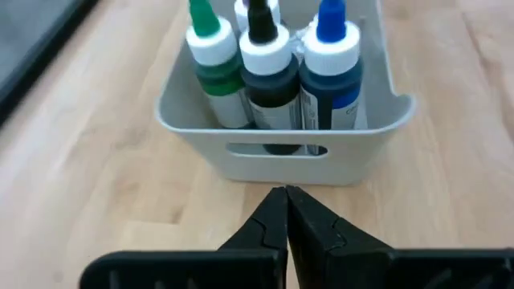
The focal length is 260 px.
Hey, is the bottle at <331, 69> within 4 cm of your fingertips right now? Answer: nope
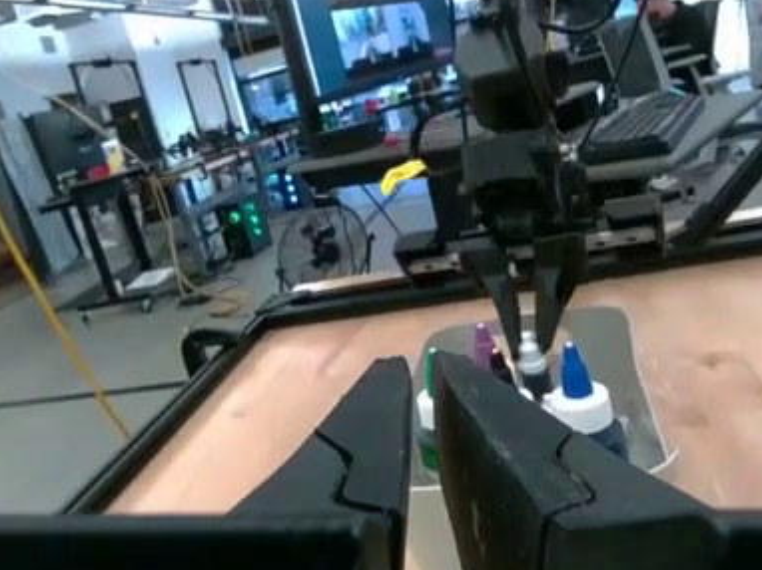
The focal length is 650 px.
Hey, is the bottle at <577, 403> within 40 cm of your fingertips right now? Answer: yep
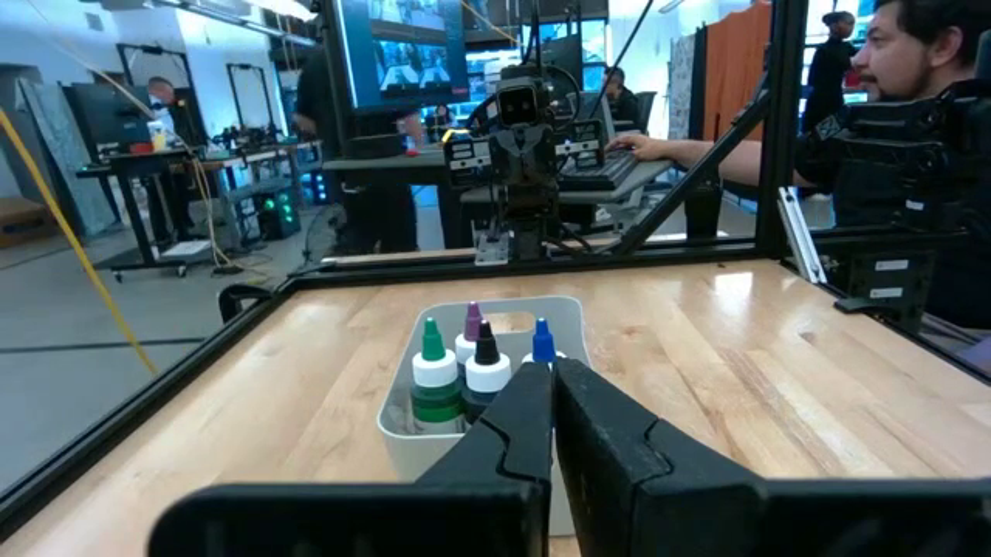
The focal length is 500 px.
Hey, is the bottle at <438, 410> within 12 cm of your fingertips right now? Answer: nope
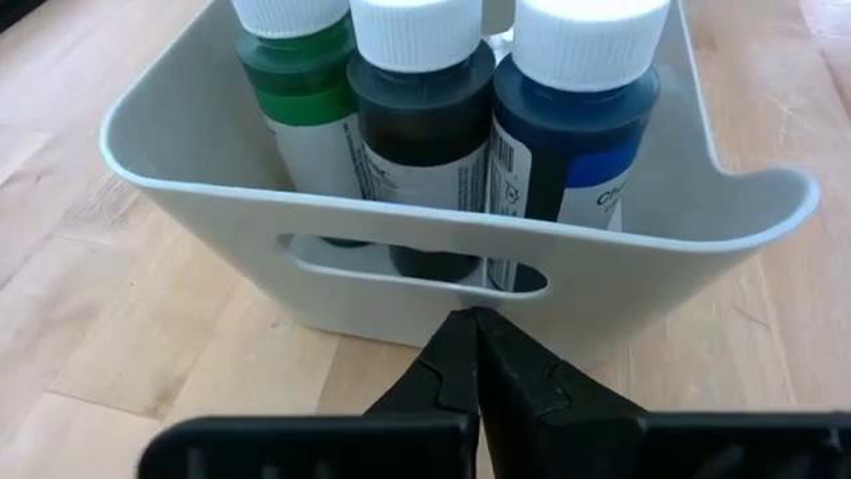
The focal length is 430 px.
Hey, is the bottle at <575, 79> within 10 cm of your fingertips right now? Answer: yep
